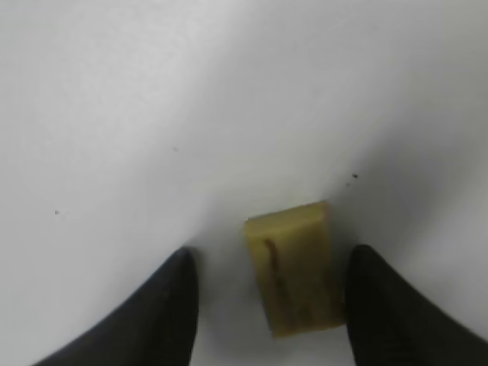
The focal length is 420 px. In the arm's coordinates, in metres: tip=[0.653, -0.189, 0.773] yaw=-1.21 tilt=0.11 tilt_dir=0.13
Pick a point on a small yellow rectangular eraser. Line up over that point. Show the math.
Small yellow rectangular eraser: pixel (293, 269)
Going straight down, the gripper lands at: (273, 279)
Offset right in the picture ≈ 0.004 m
Offset up in the picture ≈ 0.009 m
Picture right, in the arm's axes = (cos(yaw), sin(yaw)) = (cos(-1.21), sin(-1.21)) = (0.353, -0.936)
Picture up, in the arm's axes = (-sin(yaw), cos(yaw)) = (0.936, 0.353)
Move = offset right × picture right + offset up × picture up = 0.004 × (0.353, -0.936) + 0.009 × (0.936, 0.353) = (0.010, -0.001) m
Goal = tip + move = (0.653, -0.189) + (0.010, -0.001) = (0.663, -0.190) m
Length of the move = √(0.010² + (-0.001)²) = 0.010 m
Lined up before moving (within 0.02 m)? 0.010 < 0.02, so yes
